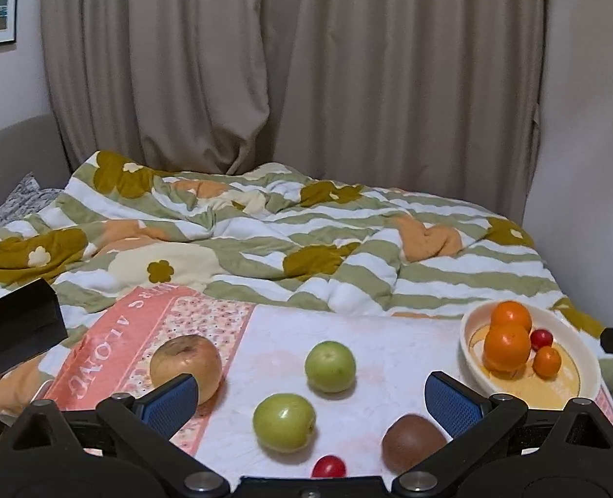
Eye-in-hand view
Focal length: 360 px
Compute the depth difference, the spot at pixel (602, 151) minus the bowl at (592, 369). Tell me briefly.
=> About 48.2 cm.
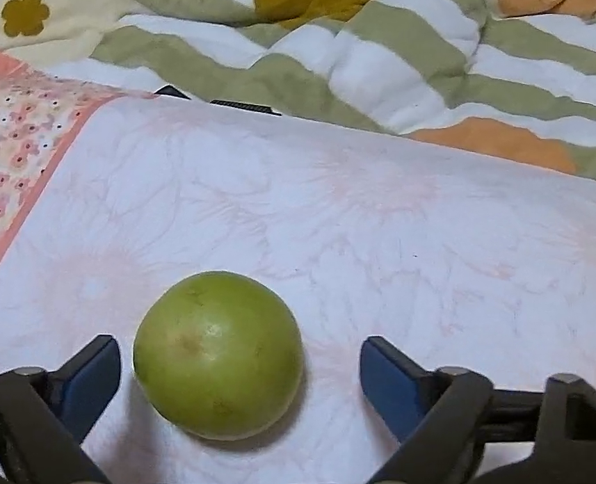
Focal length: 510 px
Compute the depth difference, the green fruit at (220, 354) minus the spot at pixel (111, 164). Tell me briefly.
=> About -8.7 cm.
